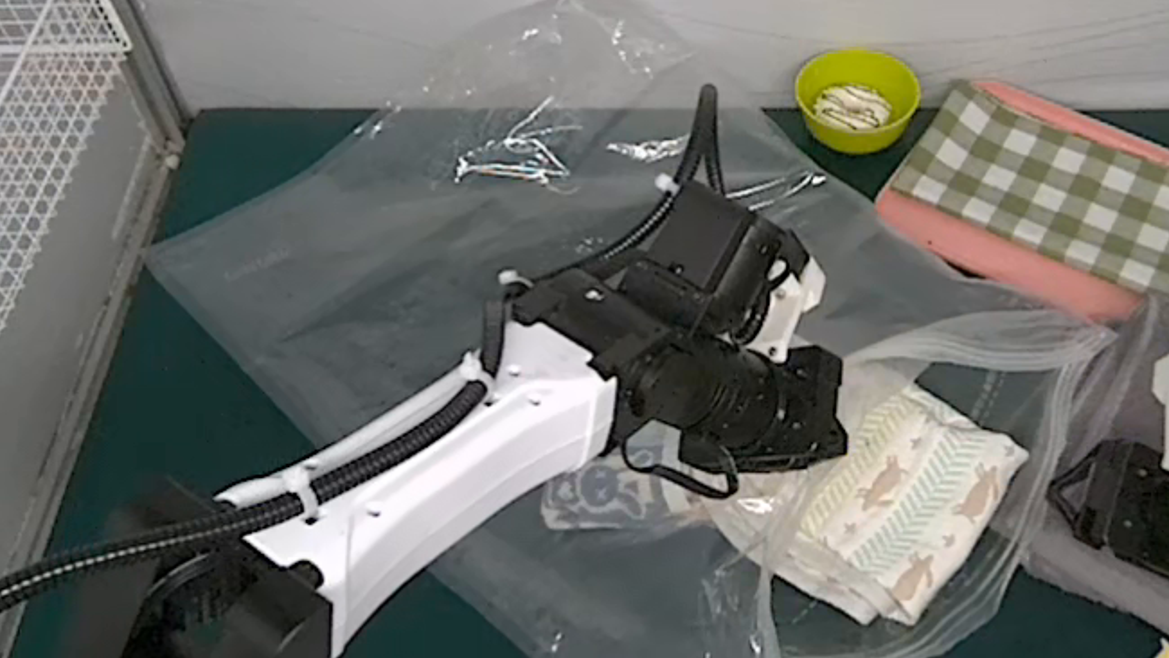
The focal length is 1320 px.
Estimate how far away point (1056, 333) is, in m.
0.932
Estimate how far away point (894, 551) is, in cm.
91.3
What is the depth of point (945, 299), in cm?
105.2
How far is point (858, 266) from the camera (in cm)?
108.2
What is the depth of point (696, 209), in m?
0.693
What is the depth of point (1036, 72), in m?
1.244
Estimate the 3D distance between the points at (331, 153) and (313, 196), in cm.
4.6
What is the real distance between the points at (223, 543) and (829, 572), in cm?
51.7
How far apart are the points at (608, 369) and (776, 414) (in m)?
0.177
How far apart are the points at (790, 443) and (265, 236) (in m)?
0.587
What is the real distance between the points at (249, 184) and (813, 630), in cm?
64.6
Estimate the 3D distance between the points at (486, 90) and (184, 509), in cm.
73.4
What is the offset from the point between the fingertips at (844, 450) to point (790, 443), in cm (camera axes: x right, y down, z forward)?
-3.8, -2.0, -9.7
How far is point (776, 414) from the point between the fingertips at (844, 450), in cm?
11.0
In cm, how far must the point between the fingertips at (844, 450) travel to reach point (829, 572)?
12.0
